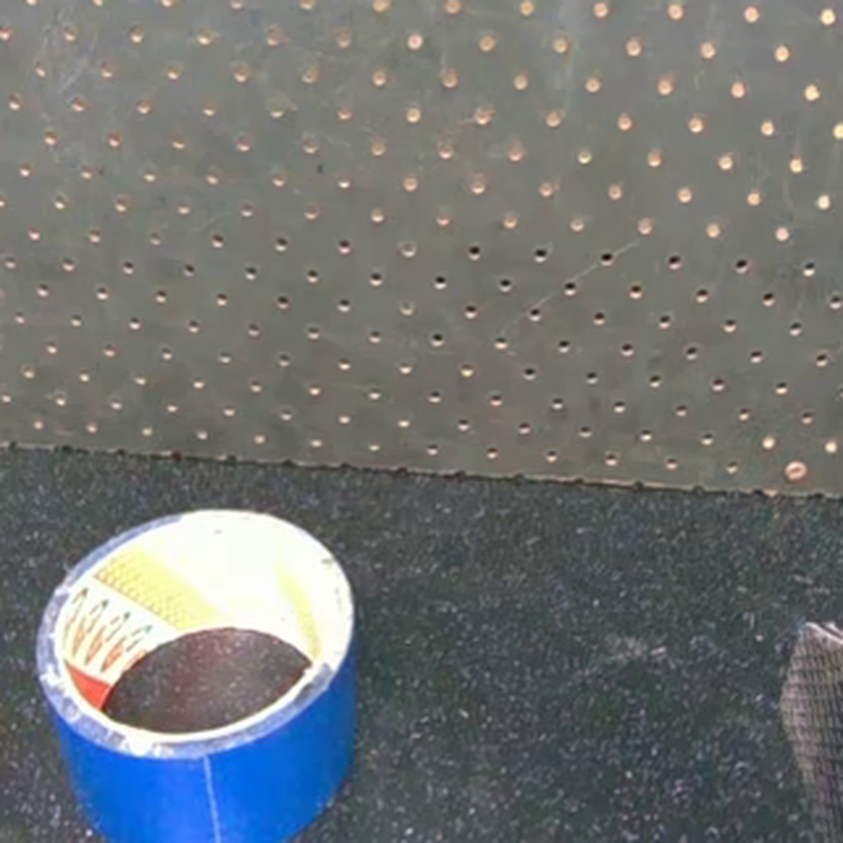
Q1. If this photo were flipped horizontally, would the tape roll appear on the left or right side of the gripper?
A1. right

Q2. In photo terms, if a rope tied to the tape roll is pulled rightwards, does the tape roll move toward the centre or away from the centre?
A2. toward the centre

